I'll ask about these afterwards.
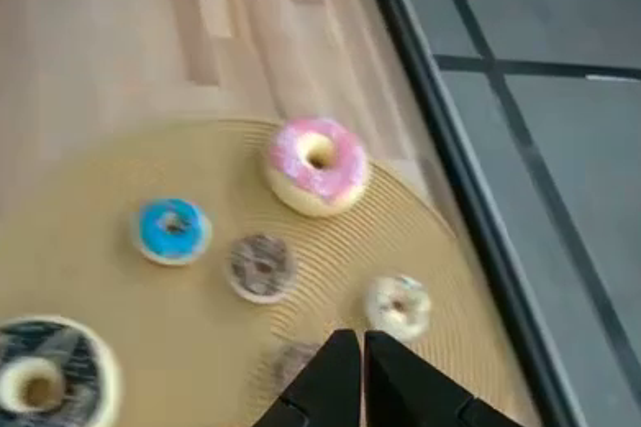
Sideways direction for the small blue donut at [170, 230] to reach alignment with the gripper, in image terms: right.
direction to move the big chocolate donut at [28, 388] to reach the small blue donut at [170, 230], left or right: right
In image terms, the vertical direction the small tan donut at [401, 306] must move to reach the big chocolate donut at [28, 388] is down.
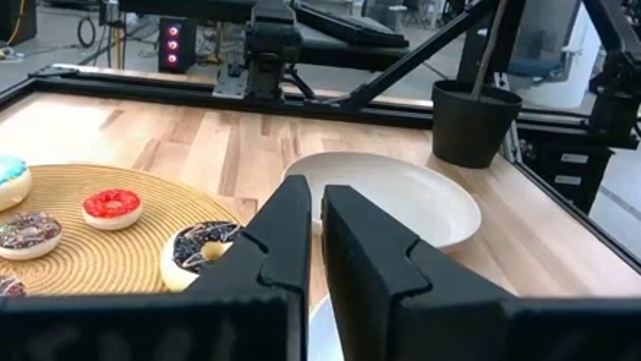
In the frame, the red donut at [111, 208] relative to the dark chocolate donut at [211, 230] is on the left.
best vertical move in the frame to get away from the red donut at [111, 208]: up
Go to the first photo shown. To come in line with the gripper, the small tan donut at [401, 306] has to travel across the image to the left.
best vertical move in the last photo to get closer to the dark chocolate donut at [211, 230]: down
